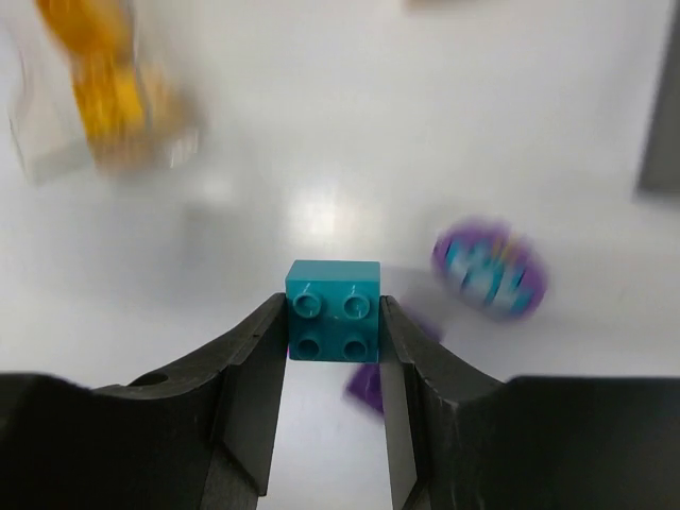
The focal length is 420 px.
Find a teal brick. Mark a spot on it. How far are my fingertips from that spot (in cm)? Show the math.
Where the fingertips would meet: at (333, 305), depth ≈ 14.9 cm
Teal brick: at (333, 309), depth ≈ 13.6 cm
Forward = object depth − fingertip depth = 13.6 − 14.9 = -1.3 cm
Right of the fingertips ≈ 0.1 cm
Down from the fingertips ≈ 0.0 cm
Straight-line distance = √(forward² + right² + down²) = √((-1.3)² + 0.1² + 0.0²) = 1.3 cm
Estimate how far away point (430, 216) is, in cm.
26.1
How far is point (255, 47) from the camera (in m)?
0.273
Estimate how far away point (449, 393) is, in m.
0.065
